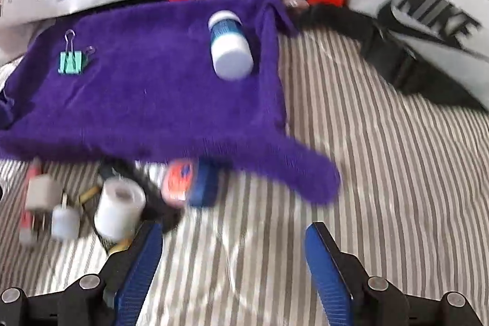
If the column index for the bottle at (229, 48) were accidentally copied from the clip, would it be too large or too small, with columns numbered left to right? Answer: too small
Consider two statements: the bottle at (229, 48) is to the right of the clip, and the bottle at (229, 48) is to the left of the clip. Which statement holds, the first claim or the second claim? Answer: the first claim
